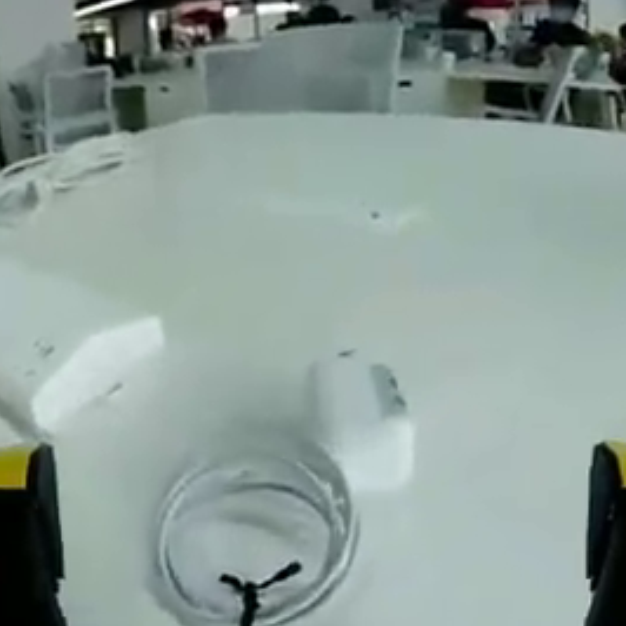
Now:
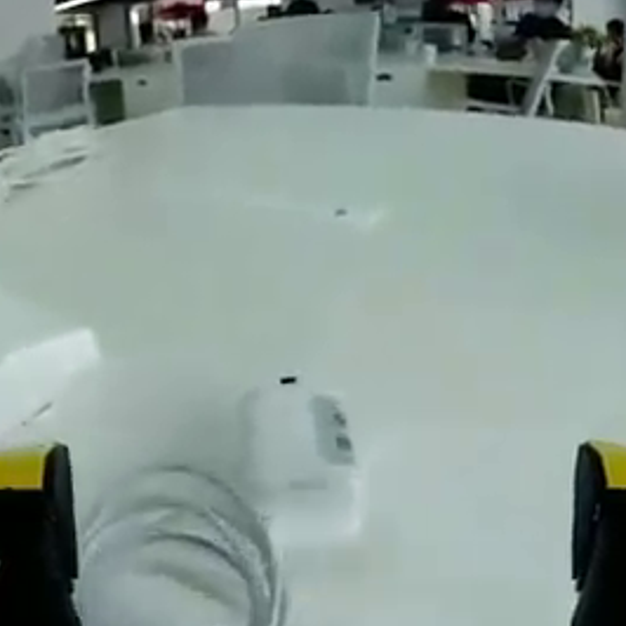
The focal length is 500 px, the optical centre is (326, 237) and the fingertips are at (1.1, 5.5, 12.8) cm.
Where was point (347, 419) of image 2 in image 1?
[400, 385]
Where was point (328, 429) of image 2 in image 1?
[386, 391]
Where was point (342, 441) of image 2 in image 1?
[399, 400]
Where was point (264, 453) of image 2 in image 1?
[332, 412]
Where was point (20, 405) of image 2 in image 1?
[93, 386]
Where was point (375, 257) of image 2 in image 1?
[407, 256]
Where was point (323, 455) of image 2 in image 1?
[385, 411]
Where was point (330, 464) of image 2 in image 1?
[391, 419]
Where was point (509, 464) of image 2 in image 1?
[537, 428]
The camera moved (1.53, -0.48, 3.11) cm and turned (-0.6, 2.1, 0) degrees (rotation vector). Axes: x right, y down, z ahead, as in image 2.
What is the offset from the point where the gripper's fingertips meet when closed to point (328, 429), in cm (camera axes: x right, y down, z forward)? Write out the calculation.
Match in image 1: (386, 391)
Lens distortion: too large to triangulate
Depth ≈ 14.7 cm
Right of the camera ≈ 0.1 cm
Down from the camera ≈ 6.0 cm
From the fingertips = (right, down, depth) - fingertips = (0.1, 6.0, 14.7) - (1.1, 5.5, 12.8) = (-1.0, 0.5, 1.9) cm
Would closing now pinch that exact spot? no
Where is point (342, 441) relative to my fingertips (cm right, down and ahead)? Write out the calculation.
Match in image 1: (399, 400)
Lens distortion: small
Corrected for the turn = (399, 400) rotated by (0.6, -2.1, 0) degrees = (380, 393)
Parallax in y = 393 - 441 = -48 px
Pixels from centre = 393 - 237 = 156 px
Depth = (focal length · move down - pixels from centre · move ahead) / parallax = (500 · (-0.48) - 156 · 3.11) / (-48) = (-240 - 485.16) / (-48) = -725.16 / (-48) = 15.1 cm
Right of the camera ≈ 0.5 cm
Down from the camera ≈ 6.5 cm
From the fingertips = (right, down, depth) - fingertips = (0.5, 6.5, 15.1) - (1.1, 5.5, 12.8) = (-0.6, 1.0, 2.3) cm
Would closing now pinch that exact spot? no
